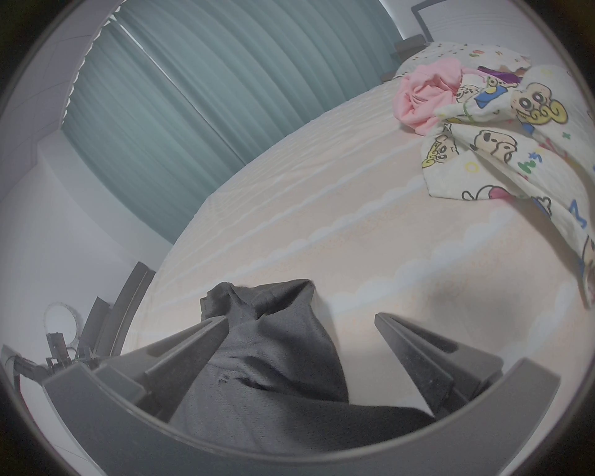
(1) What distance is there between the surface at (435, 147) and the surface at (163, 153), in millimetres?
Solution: 1926mm
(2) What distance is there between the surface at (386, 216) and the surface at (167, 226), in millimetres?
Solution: 2444mm
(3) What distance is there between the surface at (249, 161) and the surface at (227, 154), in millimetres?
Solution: 204mm
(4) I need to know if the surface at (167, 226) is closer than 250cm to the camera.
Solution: yes
